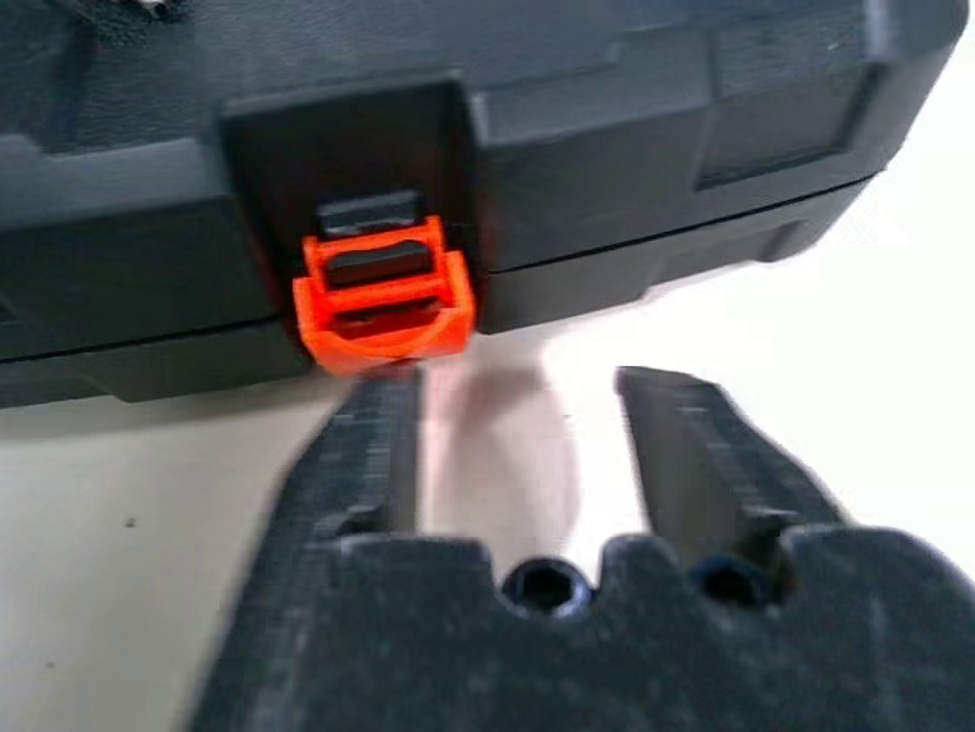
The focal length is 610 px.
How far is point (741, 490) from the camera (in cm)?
6.9
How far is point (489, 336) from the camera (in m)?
0.129
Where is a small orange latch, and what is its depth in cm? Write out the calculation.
Position in the image: (374, 311)
Edge pixels: (297, 311), (469, 283)
Apparent span = √((469 - 297)² + (311 - 283)²) = 174 px
True span ≈ 2.7 cm
Depth = focal length × true span / apparent span = 610 × 2.7 / 174 = 9.5 cm
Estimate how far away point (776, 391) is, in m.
0.122
